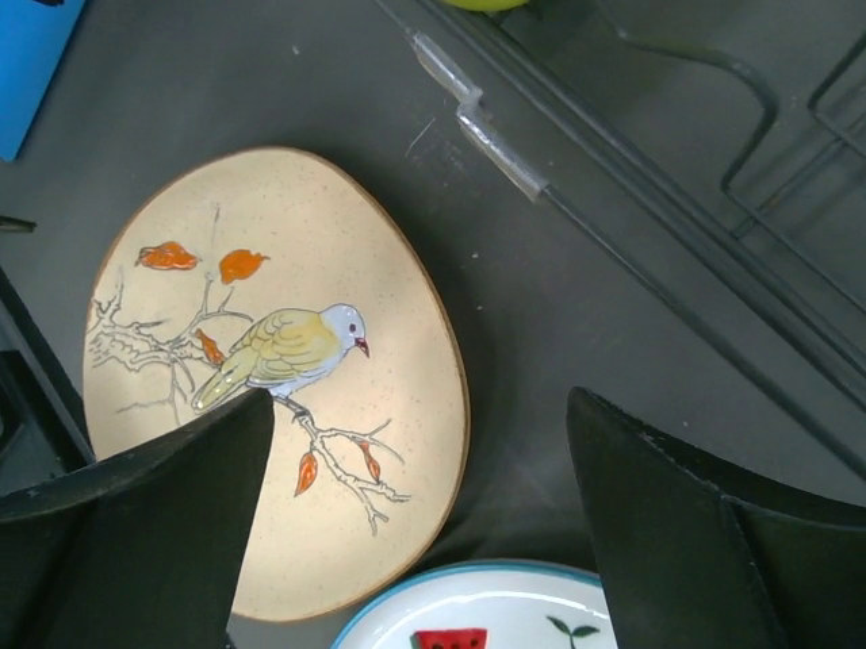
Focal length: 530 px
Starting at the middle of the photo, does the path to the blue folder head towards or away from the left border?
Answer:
towards
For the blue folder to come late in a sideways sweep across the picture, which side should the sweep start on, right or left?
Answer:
right
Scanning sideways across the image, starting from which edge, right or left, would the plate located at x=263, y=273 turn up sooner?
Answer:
left
